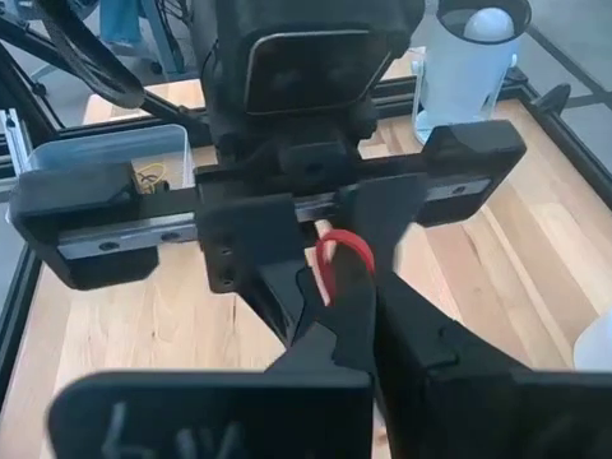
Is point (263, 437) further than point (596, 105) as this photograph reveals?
No

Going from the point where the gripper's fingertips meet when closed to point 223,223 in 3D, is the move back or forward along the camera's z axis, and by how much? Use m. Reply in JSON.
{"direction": "forward", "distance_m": 0.030}

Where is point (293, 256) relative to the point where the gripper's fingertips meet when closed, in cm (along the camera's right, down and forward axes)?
(-1.9, -0.9, 3.8)

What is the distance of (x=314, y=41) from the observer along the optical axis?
12.0cm

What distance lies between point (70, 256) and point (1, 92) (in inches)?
19.88

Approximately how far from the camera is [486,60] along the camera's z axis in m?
0.481

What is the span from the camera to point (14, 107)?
538 mm

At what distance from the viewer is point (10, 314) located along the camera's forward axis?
476 mm

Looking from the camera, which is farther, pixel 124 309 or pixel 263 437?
pixel 124 309

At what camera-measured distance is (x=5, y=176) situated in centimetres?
61.6

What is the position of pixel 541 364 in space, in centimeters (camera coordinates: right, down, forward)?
(23.3, 13.3, 40.0)

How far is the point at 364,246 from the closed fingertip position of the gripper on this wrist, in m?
0.035

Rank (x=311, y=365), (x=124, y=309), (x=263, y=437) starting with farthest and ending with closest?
(x=124, y=309) > (x=311, y=365) > (x=263, y=437)

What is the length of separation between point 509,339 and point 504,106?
407mm

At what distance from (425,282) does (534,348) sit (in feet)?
0.418

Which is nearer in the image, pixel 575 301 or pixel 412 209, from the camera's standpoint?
pixel 412 209

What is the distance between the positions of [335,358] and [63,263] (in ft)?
0.405

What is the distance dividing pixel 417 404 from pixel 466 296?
0.421 meters

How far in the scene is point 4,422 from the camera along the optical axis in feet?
1.332

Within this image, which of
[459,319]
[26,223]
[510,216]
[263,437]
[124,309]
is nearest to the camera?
[263,437]

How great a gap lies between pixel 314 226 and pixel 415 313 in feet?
0.330

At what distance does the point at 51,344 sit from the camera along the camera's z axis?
0.453 metres

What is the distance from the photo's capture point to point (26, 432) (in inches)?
15.69

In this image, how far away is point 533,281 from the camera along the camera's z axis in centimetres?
45.6

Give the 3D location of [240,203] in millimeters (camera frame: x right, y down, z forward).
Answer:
(-22, -9, 139)

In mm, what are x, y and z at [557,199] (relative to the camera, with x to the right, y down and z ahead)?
(331, -39, 528)

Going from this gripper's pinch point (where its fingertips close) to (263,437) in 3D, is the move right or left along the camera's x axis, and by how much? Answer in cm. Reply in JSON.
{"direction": "left", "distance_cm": 1.9}
